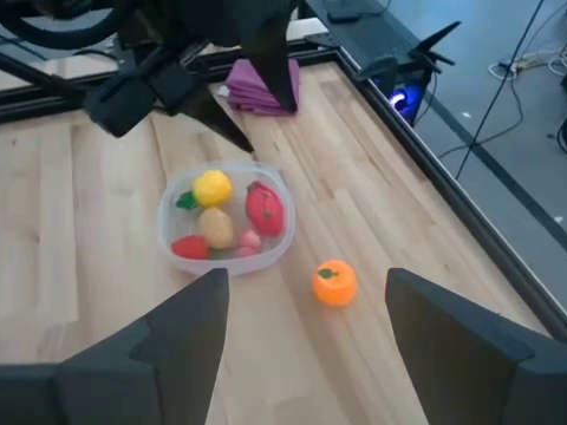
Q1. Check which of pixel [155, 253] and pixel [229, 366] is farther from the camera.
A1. pixel [155, 253]

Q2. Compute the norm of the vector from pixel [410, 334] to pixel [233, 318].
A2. roughly 390mm

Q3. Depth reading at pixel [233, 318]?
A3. roughly 458mm

